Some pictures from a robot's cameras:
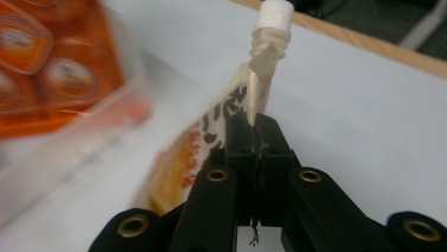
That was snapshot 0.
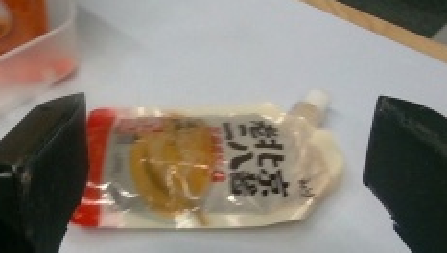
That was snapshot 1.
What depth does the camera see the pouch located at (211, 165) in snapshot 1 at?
24.5 cm.
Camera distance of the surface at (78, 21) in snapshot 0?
21.1 cm.
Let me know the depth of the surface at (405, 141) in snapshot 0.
21.1 cm.
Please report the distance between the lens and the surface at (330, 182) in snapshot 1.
24.6 cm.
